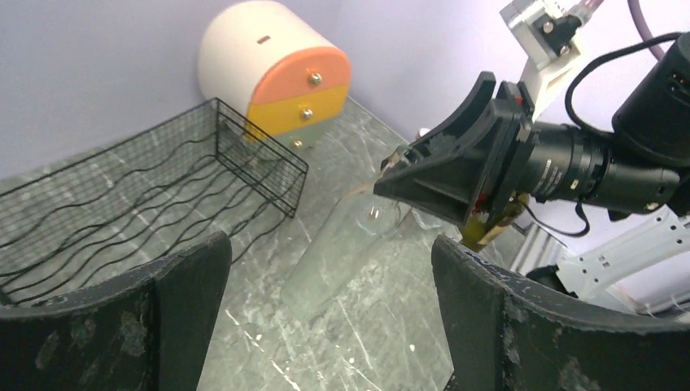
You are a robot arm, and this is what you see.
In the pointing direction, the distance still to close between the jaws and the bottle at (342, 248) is 10.7 cm.
